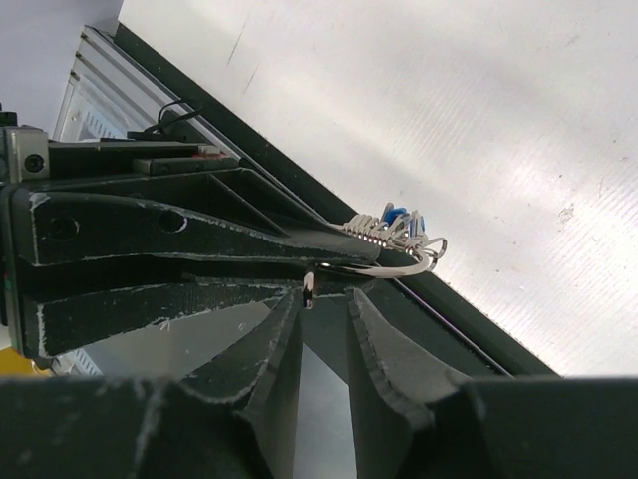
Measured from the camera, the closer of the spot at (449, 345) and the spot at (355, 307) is the spot at (355, 307).
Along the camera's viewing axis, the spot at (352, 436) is 489 millimeters out.
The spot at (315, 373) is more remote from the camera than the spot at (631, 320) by 159 millimeters.
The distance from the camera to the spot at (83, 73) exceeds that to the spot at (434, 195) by 239 millimeters.
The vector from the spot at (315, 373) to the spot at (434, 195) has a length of 248 millimeters.
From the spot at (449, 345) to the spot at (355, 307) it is 336 millimeters.
